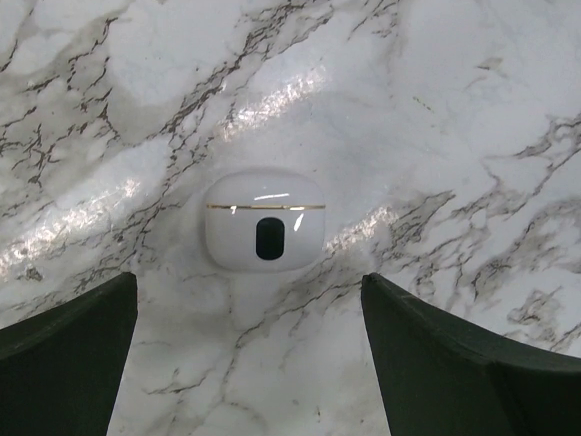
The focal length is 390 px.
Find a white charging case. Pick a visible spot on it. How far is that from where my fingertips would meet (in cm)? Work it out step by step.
Where the fingertips would meet: pixel (249, 281), depth ≈ 14.9 cm
White charging case: pixel (265, 212), depth ≈ 16.5 cm
Ahead = object depth - fingertip depth = 16.5 - 14.9 = 1.6 cm
Right of the fingertips ≈ 0.6 cm
Down from the fingertips ≈ -2.7 cm
Total distance = √(ahead² + right² + down²) = √(1.6² + 0.6² + (-2.7)²) = 3.2 cm
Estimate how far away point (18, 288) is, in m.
0.178
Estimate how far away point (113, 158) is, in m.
0.176
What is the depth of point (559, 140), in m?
0.208
